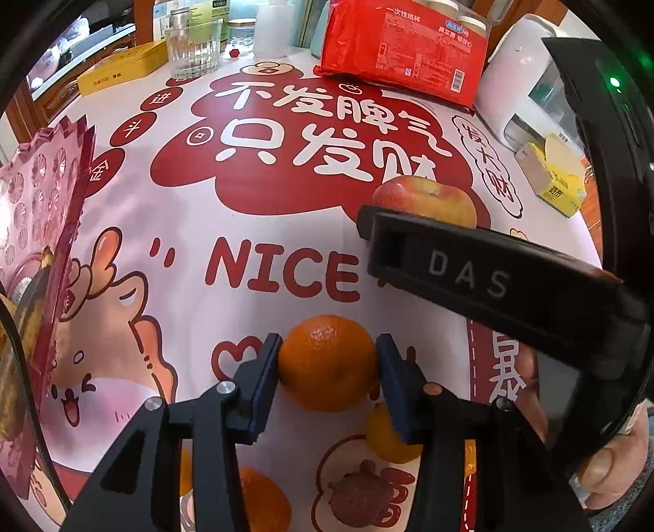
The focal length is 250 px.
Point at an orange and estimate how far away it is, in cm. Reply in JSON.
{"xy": [328, 357], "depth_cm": 9.2}
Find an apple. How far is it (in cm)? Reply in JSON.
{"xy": [414, 194], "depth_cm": 12.0}
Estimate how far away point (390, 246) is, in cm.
6.9
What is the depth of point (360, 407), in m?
0.12
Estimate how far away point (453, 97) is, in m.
0.30
